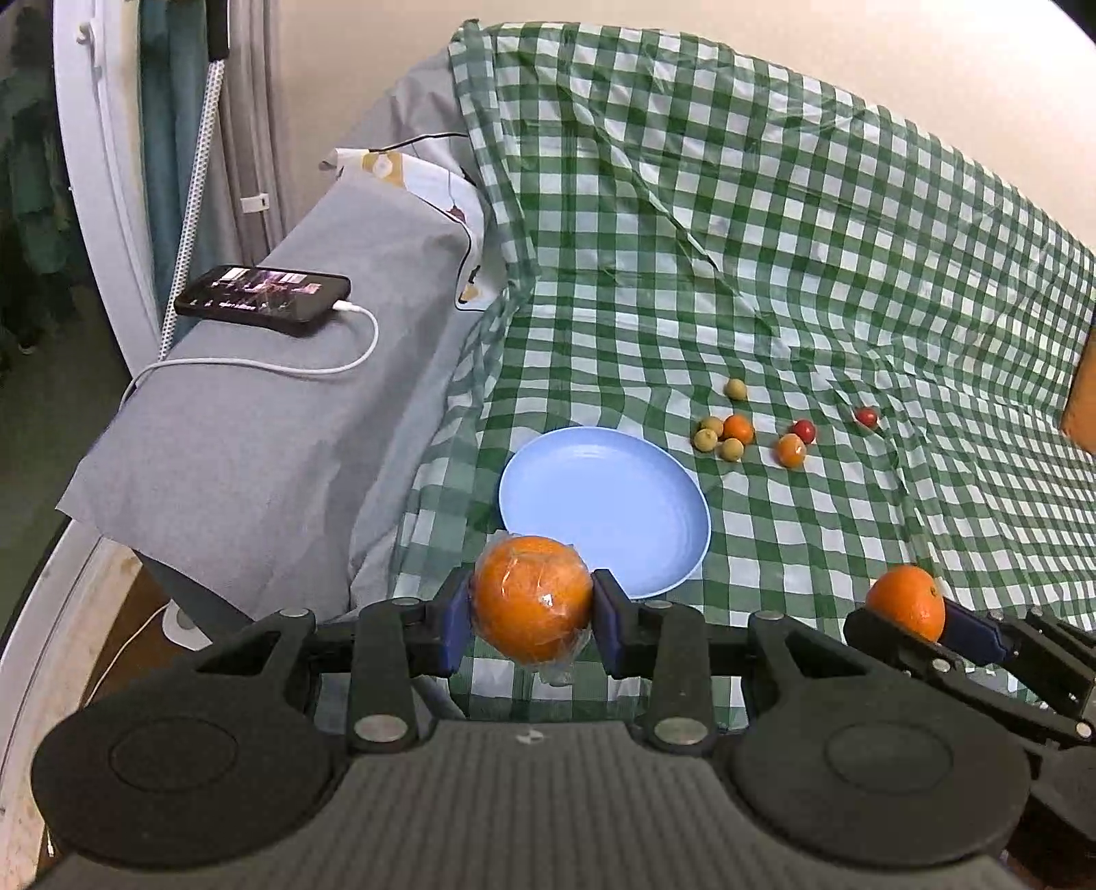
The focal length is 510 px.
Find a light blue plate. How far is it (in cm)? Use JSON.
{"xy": [595, 489], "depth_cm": 49.0}
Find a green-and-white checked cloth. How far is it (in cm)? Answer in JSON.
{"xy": [705, 214], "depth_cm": 68.6}
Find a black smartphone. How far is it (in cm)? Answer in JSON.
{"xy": [287, 301], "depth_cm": 36.4}
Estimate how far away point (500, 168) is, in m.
0.625
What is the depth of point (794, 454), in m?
0.540
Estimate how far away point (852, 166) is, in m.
0.599
